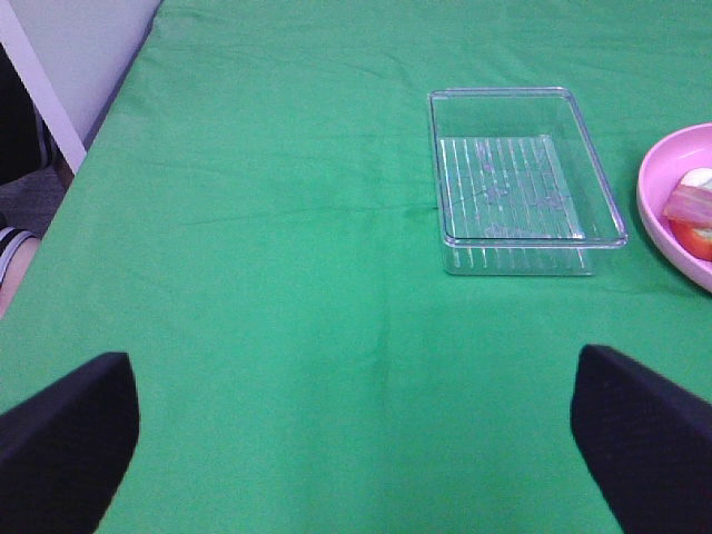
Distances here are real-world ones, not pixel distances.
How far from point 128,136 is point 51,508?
0.53 metres

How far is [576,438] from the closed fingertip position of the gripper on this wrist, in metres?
0.05

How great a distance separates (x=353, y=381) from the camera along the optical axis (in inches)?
15.13

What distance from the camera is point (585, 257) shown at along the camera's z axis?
0.45 metres

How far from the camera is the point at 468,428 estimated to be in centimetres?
36.2

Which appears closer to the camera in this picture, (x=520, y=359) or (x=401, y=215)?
(x=520, y=359)

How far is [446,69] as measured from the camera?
2.059ft

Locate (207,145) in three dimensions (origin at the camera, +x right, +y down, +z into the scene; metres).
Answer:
(-0.146, -0.097, 0.548)

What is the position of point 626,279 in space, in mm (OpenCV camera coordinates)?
(215, 29, 436)

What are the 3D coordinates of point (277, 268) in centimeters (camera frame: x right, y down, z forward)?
(-6.2, 2.1, 44.8)

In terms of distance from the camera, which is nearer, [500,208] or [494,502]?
[494,502]

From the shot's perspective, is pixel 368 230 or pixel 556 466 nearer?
pixel 556 466

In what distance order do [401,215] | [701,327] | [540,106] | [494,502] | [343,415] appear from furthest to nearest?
[540,106], [401,215], [701,327], [343,415], [494,502]

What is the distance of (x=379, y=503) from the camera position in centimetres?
33.4

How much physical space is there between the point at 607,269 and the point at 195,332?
0.33m

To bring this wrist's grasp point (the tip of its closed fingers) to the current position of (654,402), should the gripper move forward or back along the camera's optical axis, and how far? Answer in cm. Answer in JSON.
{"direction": "back", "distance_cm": 2.7}

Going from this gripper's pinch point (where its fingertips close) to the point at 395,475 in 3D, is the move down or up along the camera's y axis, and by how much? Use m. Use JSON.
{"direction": "down", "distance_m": 0.113}

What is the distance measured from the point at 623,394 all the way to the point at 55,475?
9.9 cm

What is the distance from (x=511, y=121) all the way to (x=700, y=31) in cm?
32.3

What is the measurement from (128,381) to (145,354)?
30.6cm

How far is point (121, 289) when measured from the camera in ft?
1.43

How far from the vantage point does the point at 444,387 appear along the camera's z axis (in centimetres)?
38.0

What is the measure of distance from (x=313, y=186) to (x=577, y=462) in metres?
0.31

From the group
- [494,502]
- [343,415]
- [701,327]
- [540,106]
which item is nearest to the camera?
[494,502]

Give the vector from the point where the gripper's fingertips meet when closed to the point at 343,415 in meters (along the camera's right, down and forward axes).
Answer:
(-0.007, 0.084, 0.248)

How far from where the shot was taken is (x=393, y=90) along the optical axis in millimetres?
604

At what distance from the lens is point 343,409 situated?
371mm
